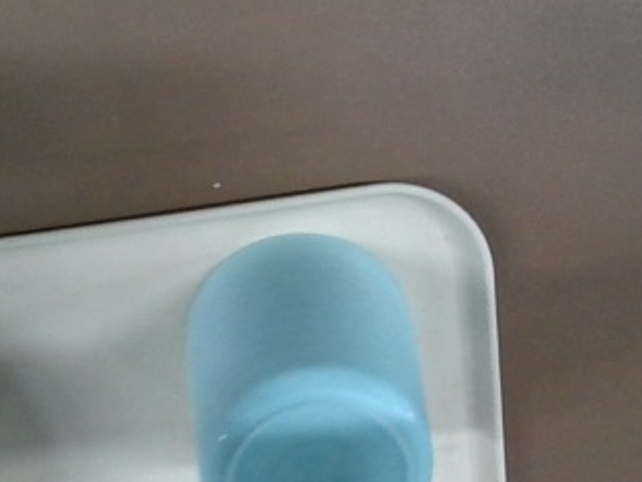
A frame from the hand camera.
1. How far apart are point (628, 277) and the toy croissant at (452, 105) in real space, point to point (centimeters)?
no toy croissant in this image
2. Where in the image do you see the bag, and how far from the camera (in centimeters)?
no bag in view
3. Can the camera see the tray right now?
yes
